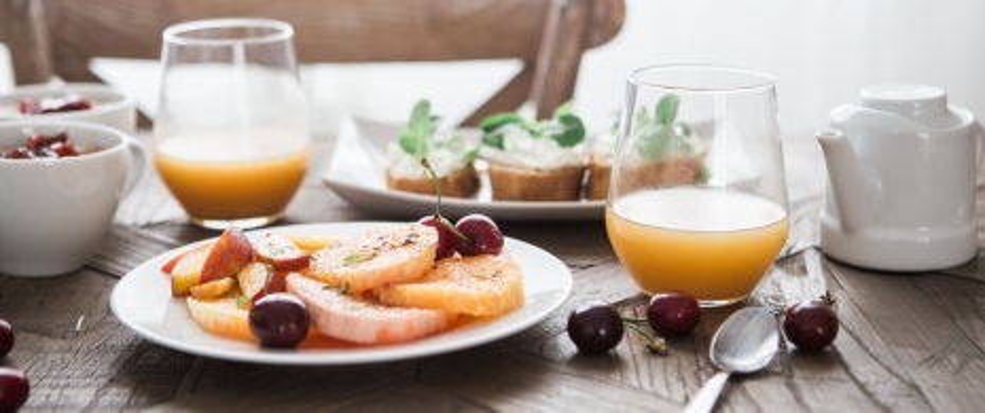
Query: With the glass of orange juice at x=697, y=183 as zero, what's the depth of the open-faced sandwich at x=534, y=155? [meters] Answer in JSON.
Result: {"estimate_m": 0.240}
Query: The white plate at x=187, y=337: less than 2m from camera? Answer in JSON.
Result: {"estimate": true}
Query: Which is nearer in depth, the sliced orange at x=462, y=286 or the point at x=100, y=181? Answer in JSON.
Result: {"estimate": "sliced orange at x=462, y=286"}
